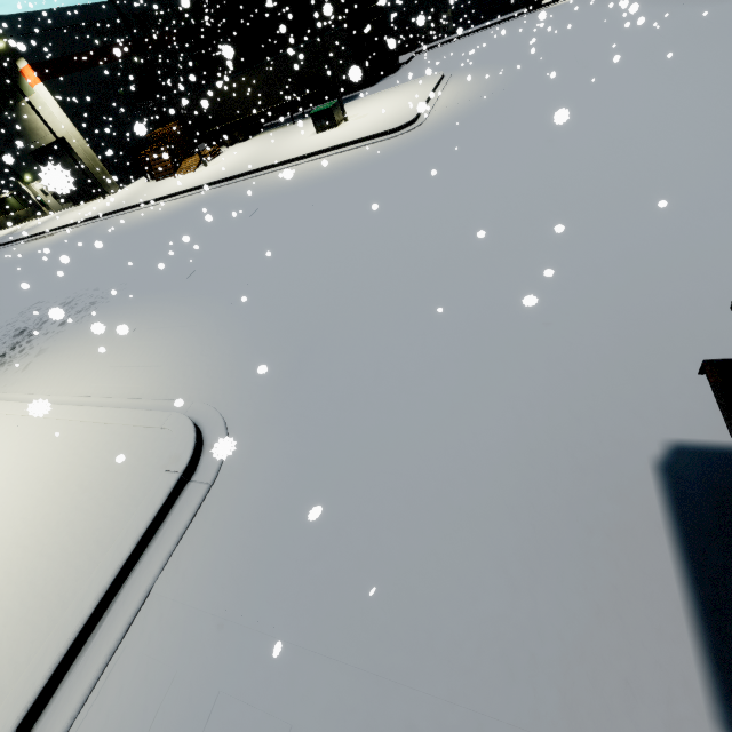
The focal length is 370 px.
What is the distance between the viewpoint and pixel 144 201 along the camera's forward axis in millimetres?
22688

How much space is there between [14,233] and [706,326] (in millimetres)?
45823

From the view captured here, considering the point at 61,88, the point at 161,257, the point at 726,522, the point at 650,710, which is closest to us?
the point at 650,710

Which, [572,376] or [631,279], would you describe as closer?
[572,376]

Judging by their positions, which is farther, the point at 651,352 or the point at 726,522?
the point at 651,352

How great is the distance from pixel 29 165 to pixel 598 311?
4478 centimetres

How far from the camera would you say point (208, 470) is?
5.42 metres

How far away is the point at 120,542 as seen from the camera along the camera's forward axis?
15.4 feet

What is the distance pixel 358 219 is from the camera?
1062 centimetres

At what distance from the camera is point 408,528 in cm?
398

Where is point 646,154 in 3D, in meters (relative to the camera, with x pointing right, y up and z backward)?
(6.19, 4.65, -8.07)

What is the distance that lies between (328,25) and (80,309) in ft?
95.6

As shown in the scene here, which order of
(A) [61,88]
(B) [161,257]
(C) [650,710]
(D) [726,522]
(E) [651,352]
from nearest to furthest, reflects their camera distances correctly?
(C) [650,710] < (D) [726,522] < (E) [651,352] < (B) [161,257] < (A) [61,88]

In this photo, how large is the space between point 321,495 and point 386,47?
36521 millimetres

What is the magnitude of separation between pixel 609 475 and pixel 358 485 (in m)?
2.73

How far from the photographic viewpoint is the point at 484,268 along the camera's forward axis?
6.97 metres

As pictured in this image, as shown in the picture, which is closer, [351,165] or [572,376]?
[572,376]

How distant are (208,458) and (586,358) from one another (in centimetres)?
556

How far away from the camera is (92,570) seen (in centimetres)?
458

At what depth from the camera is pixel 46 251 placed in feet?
41.2

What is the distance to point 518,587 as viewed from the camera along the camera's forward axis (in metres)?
3.32

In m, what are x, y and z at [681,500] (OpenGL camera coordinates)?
(2.93, -1.25, -3.40)

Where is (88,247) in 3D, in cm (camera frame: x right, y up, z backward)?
(-1484, 633, -1958)
